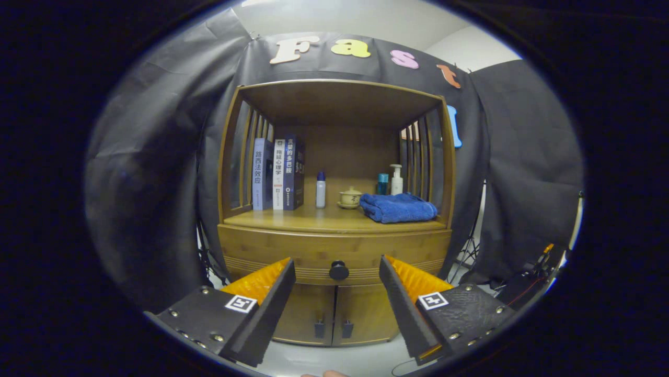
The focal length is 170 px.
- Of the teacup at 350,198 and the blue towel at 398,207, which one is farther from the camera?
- the teacup
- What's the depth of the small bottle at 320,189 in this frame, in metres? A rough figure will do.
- About 0.58 m from the camera.
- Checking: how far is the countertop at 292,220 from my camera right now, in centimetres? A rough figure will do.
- It's 40 cm away.
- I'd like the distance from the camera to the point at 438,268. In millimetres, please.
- Estimated at 355 mm.
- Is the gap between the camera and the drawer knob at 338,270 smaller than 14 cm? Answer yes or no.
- No
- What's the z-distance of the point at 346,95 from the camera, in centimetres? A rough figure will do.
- That's 38 cm.
